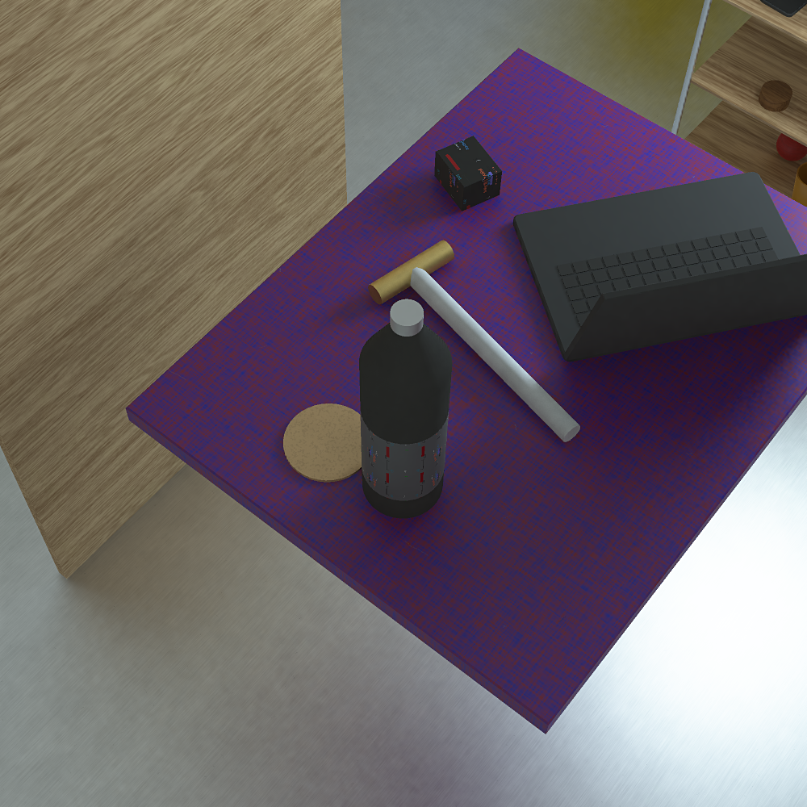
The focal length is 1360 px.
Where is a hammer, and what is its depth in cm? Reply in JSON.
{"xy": [471, 332], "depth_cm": 155.3}
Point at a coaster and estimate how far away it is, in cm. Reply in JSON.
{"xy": [324, 442], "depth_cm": 149.5}
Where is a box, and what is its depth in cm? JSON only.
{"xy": [467, 173], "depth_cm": 165.6}
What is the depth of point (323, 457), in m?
1.485
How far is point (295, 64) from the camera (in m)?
2.044
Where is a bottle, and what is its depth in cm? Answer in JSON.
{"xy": [404, 413], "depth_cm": 127.3}
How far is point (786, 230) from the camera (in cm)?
165.7
